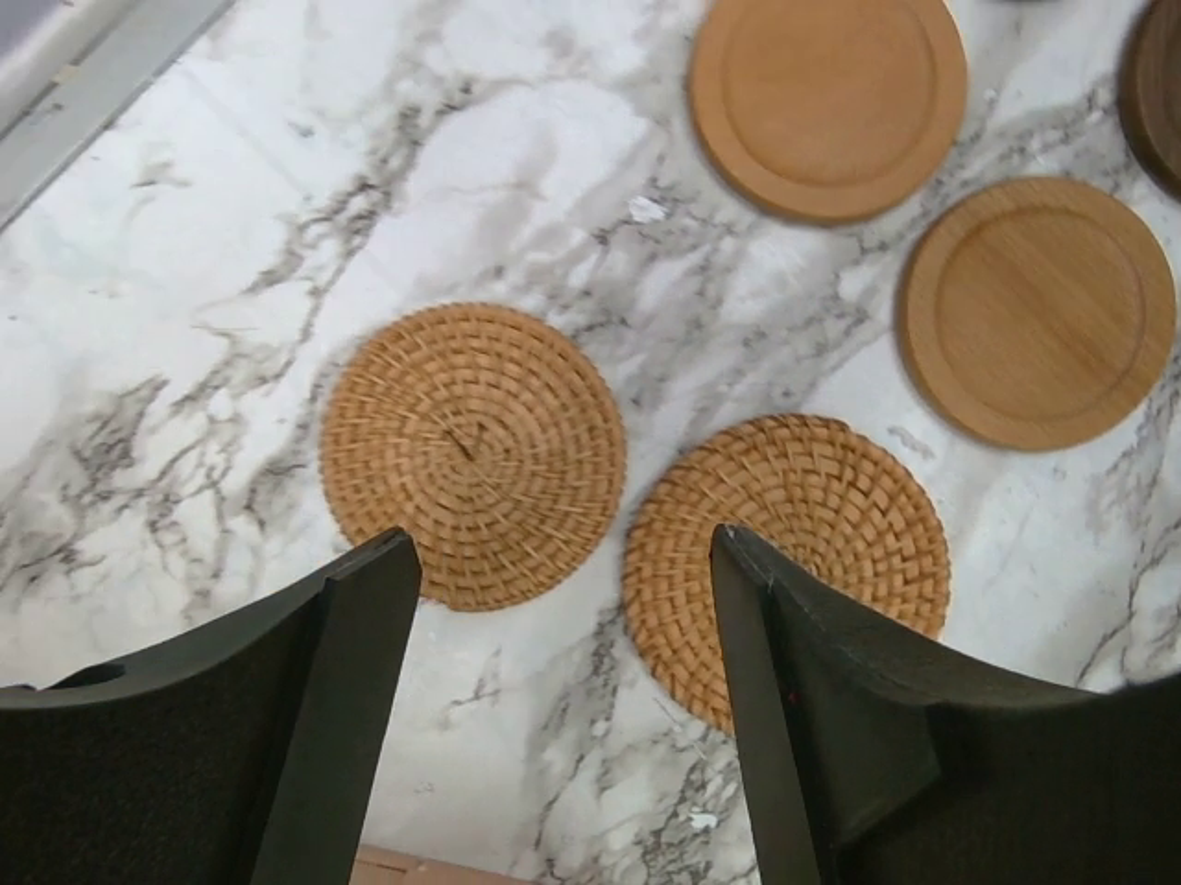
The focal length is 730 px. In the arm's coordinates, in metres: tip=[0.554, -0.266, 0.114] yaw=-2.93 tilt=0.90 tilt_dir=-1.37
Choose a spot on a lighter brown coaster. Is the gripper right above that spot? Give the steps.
Lighter brown coaster: at (1039, 312)
Spot straight below the gripper: (571, 517)
Offset right in the picture ~ 0.153 m
Offset up in the picture ~ 0.065 m
Picture right, in the arm's axes = (cos(yaw), sin(yaw)) = (cos(-2.93), sin(-2.93)) = (-0.978, -0.210)
Picture up, in the arm's axes = (-sin(yaw), cos(yaw)) = (0.210, -0.978)
Move = offset right * picture right + offset up * picture up = 0.153 * (-0.978, -0.210) + 0.065 * (0.210, -0.978) = (-0.136, -0.096) m
New position = tip + move = (0.554, -0.266) + (-0.136, -0.096) = (0.418, -0.362) m
Length of the move = sqrt((-0.136)**2 + (-0.096)**2) = 0.166 m
Lined up (within 0.02 m)? 0.166 >= 0.02, so no
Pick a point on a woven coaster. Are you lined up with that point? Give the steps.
Woven coaster: at (473, 432)
Spot straight below the gripper: (571, 517)
Offset right in the picture ~ -0.032 m
Offset up in the picture ~ 0.028 m
Picture right, in the arm's axes = (cos(yaw), sin(yaw)) = (cos(-2.93), sin(-2.93)) = (-0.978, -0.210)
Picture up, in the arm's axes = (-sin(yaw), cos(yaw)) = (0.210, -0.978)
Move = offset right * picture right + offset up * picture up = -0.032 * (-0.978, -0.210) + 0.028 * (0.210, -0.978) = (0.037, -0.021) m
New position = tip + move = (0.554, -0.266) + (0.037, -0.021) = (0.591, -0.287) m
Length of the move = sqrt(0.037**2 + (-0.021)**2) = 0.043 m
Lined up (within 0.02 m)? 0.043 >= 0.02, so no
